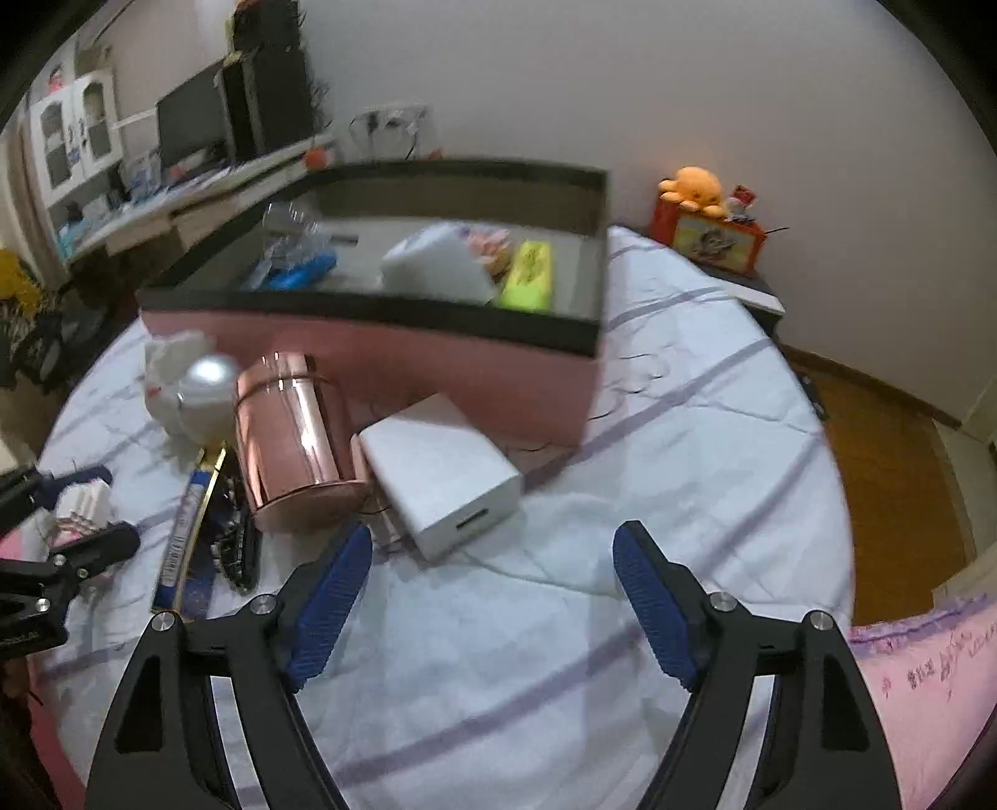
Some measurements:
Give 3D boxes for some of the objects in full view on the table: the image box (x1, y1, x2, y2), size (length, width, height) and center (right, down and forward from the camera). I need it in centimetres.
- rose gold metallic cup: [236, 352, 370, 533], [4.9, 4.1, 4.3], [-6.8, 1.4, 12.1] cm
- white rectangular box: [360, 394, 522, 560], [4.8, 3.7, 1.9], [-2.1, 2.4, 12.8] cm

